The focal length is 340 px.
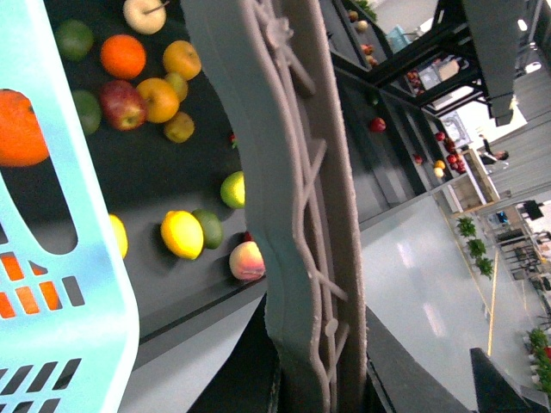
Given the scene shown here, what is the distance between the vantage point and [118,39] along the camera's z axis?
0.598m

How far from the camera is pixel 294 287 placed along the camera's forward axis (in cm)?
6.1

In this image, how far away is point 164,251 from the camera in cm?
58.2

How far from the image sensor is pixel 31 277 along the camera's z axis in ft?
0.720

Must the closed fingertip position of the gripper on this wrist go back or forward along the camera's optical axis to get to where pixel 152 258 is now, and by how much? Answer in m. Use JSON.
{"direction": "forward", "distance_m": 0.459}

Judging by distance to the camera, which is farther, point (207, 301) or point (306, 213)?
point (207, 301)

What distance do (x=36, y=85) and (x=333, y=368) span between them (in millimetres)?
210

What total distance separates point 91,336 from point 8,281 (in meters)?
0.064

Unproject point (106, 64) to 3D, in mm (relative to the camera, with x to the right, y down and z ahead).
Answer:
(-299, -257, 603)

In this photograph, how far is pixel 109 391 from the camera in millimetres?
195

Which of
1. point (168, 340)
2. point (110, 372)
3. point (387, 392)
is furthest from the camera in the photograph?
point (168, 340)

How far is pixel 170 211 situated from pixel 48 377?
0.404 meters

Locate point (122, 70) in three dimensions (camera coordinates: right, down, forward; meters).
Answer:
(-0.271, -0.247, 0.606)

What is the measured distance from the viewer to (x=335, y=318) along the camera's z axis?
0.064 m

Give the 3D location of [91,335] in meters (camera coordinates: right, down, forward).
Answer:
(-0.120, 0.083, 0.223)

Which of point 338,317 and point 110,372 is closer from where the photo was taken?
point 338,317

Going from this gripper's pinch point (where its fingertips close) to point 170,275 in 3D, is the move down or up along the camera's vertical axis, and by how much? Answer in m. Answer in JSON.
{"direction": "down", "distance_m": 0.089}

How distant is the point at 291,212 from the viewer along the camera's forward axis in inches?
2.38

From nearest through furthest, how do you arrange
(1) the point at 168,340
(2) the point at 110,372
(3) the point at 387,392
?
(3) the point at 387,392, (2) the point at 110,372, (1) the point at 168,340

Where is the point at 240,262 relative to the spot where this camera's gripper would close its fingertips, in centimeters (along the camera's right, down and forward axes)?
(-7.3, 7.8, 54.1)

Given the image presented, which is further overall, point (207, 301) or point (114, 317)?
point (207, 301)

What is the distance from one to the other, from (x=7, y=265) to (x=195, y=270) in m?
0.403

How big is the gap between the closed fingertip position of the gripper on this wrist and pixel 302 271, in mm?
42

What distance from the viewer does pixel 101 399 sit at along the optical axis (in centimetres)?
19.0

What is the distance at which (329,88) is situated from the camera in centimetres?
6.2

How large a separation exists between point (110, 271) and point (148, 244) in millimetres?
367

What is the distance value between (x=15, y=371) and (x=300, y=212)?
26.5cm
